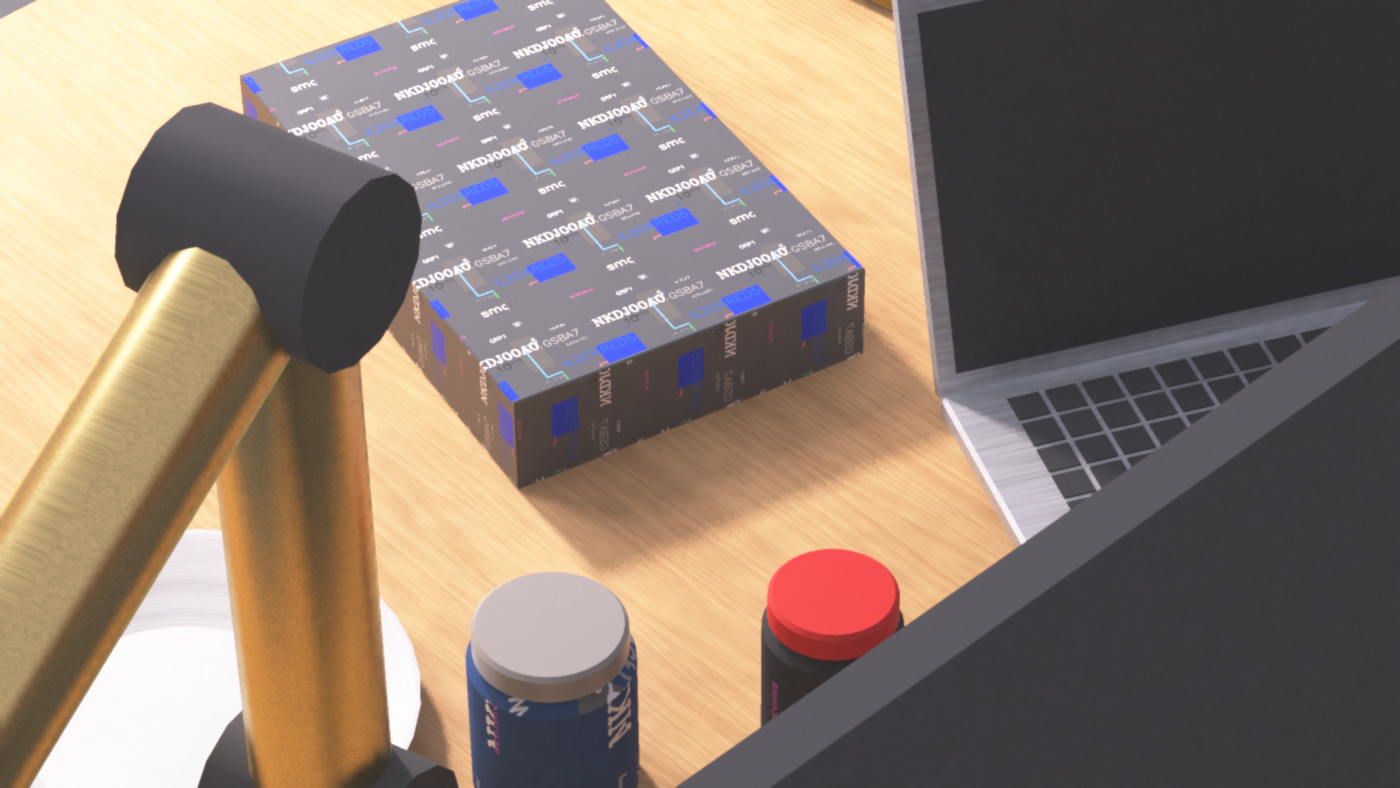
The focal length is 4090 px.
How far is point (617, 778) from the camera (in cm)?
174.3
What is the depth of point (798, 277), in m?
1.950
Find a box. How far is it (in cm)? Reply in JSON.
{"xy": [573, 227], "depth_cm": 197.9}
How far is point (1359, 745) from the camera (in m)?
1.533
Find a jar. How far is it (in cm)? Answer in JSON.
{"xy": [552, 686], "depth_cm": 169.3}
